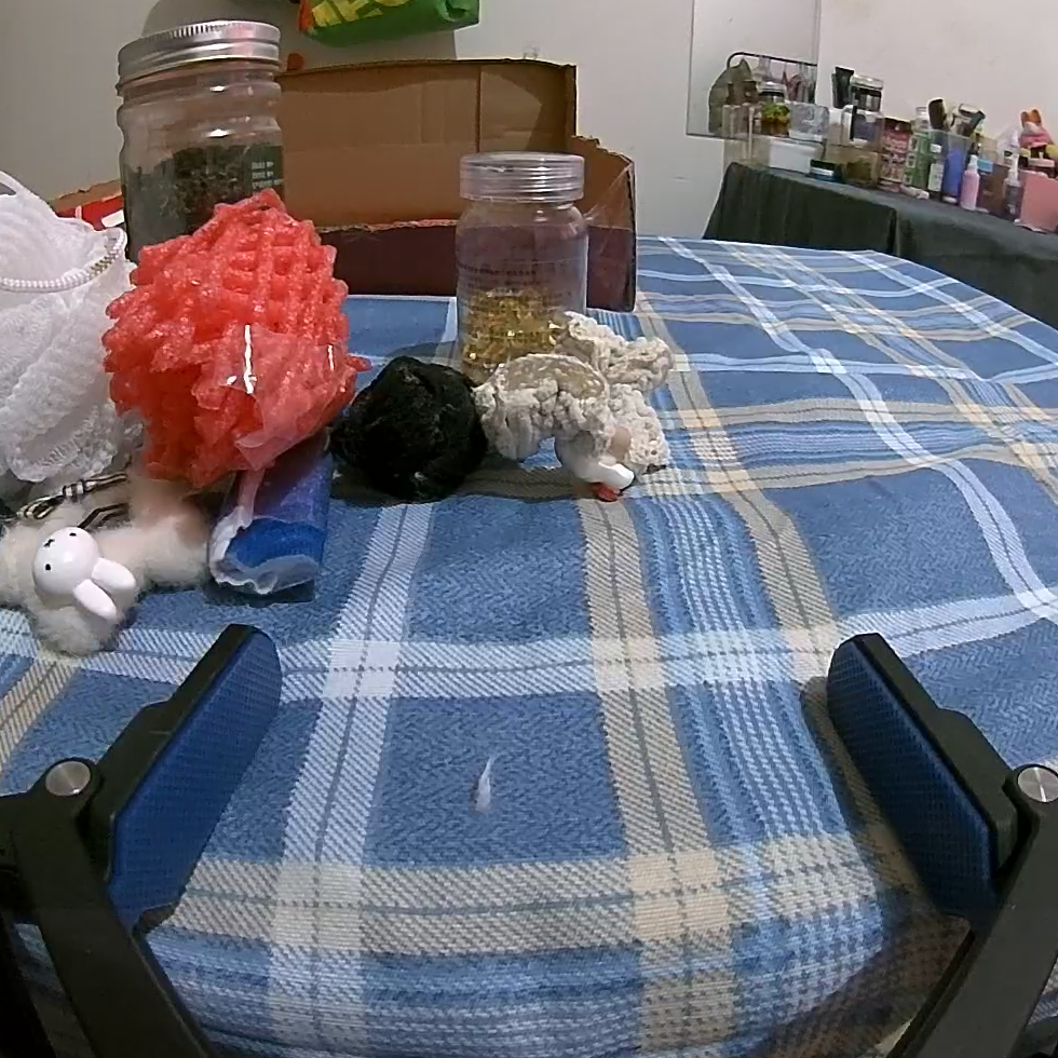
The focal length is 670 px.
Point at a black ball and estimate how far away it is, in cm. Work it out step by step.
Position in the image: (411, 431)
Edges: (367, 486), (467, 377)
Span in the image = √((467 - 367)² + (486 - 377)²) = 148 px
True span ≈ 3.7 cm
Distance = focal length × true span / span in the image = 670 × 3.7 / 148 = 16.8 cm
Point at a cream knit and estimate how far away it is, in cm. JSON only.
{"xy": [573, 398], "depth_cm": 15.3}
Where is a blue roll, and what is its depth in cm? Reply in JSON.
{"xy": [276, 517], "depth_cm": 12.6}
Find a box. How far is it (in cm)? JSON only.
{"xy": [438, 129], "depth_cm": 49.5}
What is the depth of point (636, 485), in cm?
17.0
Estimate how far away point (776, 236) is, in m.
1.073
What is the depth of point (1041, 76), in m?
1.190
